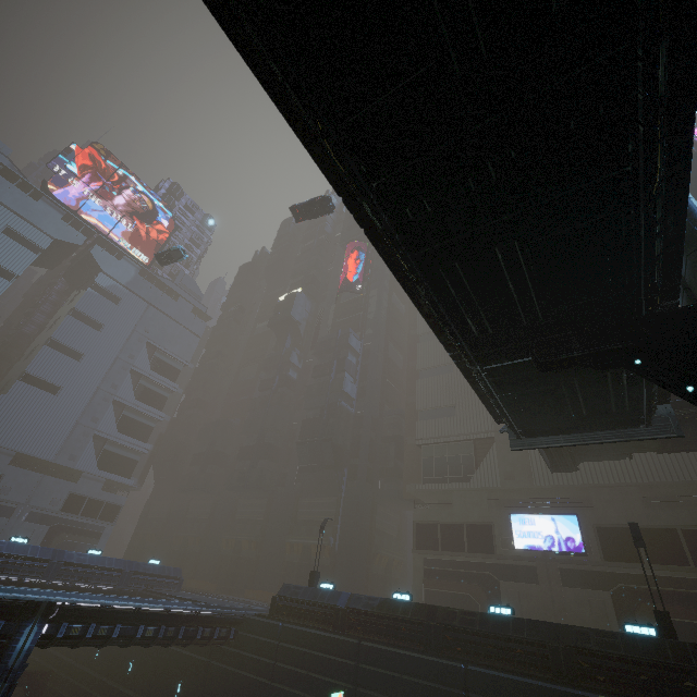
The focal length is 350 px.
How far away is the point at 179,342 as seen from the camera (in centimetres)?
6969

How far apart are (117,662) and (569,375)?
40656 millimetres

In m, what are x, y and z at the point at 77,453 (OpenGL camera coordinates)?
(-40.19, -15.61, -51.75)

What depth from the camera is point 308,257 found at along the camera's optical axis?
75.9 metres

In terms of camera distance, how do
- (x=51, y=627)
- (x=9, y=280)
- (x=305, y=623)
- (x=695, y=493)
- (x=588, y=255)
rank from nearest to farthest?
(x=588, y=255) → (x=51, y=627) → (x=305, y=623) → (x=695, y=493) → (x=9, y=280)

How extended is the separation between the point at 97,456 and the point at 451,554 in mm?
53195

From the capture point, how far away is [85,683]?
96.5 ft

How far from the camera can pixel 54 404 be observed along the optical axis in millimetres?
50875

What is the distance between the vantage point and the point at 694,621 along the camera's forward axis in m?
23.0

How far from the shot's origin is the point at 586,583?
88.2 ft

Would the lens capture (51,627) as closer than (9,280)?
Yes

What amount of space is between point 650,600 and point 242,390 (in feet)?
199

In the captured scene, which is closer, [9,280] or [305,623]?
[305,623]

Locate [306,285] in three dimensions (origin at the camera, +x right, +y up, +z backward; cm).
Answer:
(-862, 1288, -7169)

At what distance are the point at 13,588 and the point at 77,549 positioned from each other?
40.9m

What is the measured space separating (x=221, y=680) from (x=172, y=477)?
45719 millimetres

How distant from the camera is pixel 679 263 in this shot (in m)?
7.89

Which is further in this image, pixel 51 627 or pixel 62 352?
pixel 62 352

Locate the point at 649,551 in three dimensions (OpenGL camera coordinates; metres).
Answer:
(22.49, -15.17, -26.03)

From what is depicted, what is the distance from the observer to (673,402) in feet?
58.5

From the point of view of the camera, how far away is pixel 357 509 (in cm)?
4075

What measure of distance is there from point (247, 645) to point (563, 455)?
2400cm

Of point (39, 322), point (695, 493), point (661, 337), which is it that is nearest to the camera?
point (661, 337)
